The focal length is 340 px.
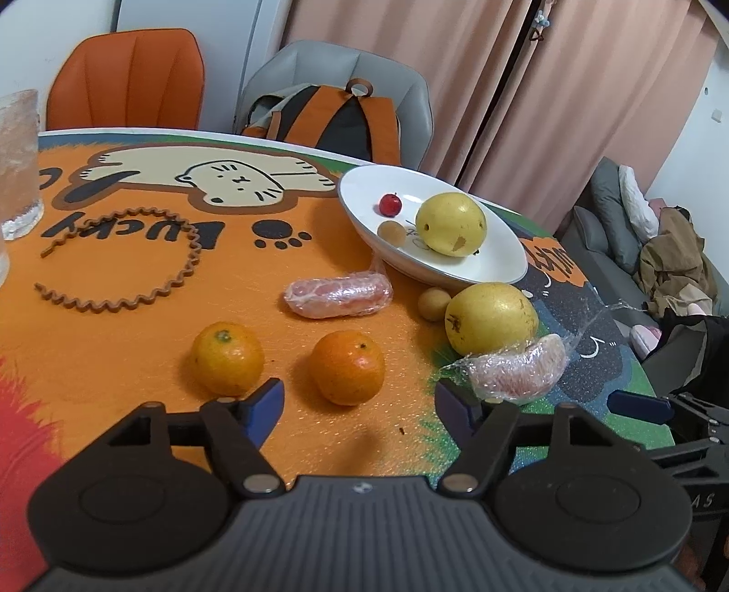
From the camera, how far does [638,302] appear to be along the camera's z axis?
1.349 m

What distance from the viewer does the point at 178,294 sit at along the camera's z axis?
8.25 inches

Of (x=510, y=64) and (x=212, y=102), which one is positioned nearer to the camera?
(x=212, y=102)

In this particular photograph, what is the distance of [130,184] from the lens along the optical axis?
0.924ft

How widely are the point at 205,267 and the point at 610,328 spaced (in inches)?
18.98

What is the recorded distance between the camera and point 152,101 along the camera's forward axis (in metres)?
0.696

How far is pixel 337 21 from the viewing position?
3.425 feet

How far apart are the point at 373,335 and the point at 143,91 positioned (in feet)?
3.210

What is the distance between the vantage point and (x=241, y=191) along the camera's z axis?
1.056ft

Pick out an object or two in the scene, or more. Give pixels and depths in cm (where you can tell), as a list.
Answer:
- loose longan (433, 303): 25.4 cm
- wavy brown hoop (122, 254)
- small red fruit (390, 204): 34.4 cm
- table (136, 364): 16.4 cm

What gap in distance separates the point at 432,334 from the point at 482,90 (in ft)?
4.919

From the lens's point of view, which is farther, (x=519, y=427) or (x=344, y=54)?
(x=344, y=54)

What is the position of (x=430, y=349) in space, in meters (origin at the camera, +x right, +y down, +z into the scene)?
(0.051, 0.034, 0.245)

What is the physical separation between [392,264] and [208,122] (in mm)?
944

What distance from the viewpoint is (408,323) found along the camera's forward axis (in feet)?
0.842

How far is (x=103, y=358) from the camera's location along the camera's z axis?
157mm

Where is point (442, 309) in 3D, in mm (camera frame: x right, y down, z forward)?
(62, 5, 253)
